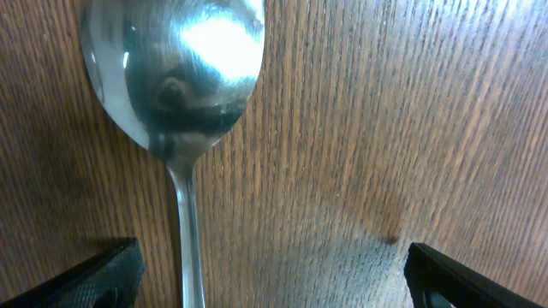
gripper centering move for the handle at [181, 171]: left: 1.1 inches, up: 1.2 inches
range to the spoon at [172, 50] from gripper tips: 2.8 inches
camera depth of the handle at [181, 171]: 3.3 inches
